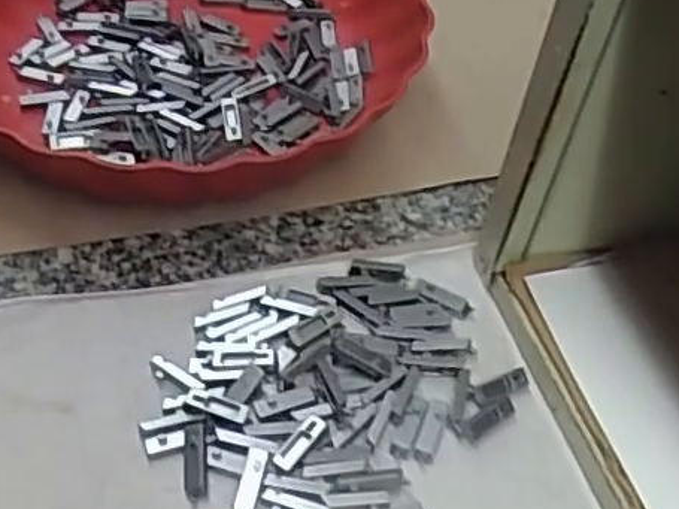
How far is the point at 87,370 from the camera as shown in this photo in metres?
0.34

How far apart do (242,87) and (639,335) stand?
8.90 inches

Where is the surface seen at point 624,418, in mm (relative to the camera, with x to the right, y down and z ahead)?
(133, 77, 413)

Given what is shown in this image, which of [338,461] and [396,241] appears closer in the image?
[338,461]

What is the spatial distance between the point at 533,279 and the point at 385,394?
82mm

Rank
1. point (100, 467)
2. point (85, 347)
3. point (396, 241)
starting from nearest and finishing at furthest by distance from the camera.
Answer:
point (100, 467) < point (85, 347) < point (396, 241)

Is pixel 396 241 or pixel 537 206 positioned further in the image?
pixel 396 241

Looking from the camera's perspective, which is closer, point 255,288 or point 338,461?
point 338,461

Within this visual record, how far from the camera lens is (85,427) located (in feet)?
1.05

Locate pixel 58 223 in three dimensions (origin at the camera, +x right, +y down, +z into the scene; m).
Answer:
(-0.123, -0.014, 0.377)

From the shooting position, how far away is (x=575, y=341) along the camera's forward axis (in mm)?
389

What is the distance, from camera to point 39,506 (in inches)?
11.82

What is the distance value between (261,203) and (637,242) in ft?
0.54

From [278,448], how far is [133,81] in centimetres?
21.4

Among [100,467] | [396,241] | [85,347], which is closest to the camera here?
[100,467]

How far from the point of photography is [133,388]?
1.098ft

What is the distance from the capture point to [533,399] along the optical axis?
34.7 cm

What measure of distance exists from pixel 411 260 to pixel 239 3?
8.26 inches

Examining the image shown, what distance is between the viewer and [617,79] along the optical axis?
30.2 cm

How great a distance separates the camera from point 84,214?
0.38 m

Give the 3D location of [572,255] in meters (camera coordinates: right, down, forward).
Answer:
(0.098, 0.000, 0.370)

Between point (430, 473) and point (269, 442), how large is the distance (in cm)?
6.1

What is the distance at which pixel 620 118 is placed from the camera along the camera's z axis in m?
0.32
